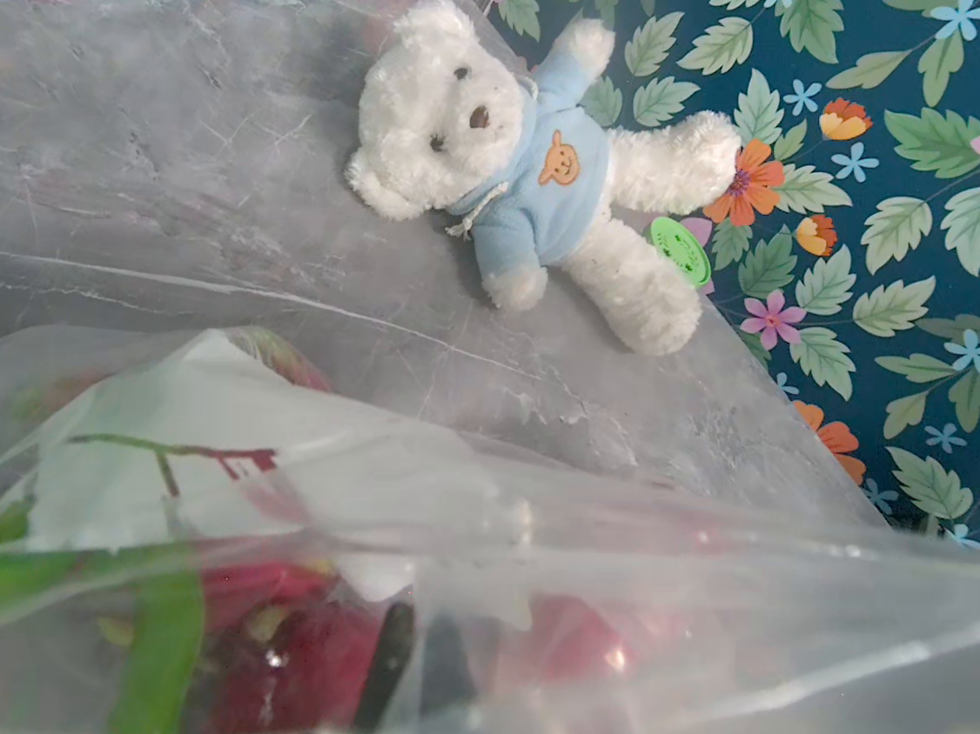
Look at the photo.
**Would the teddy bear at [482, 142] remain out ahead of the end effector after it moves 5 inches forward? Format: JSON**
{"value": true}

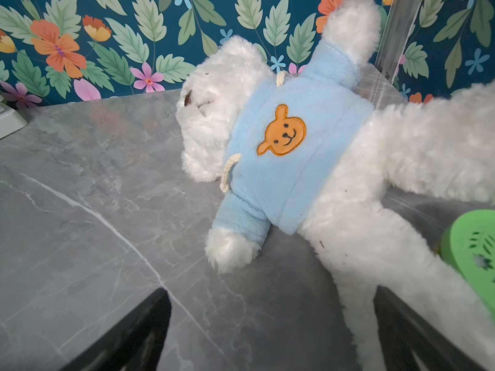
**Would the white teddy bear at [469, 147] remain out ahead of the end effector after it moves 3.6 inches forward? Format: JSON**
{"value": false}

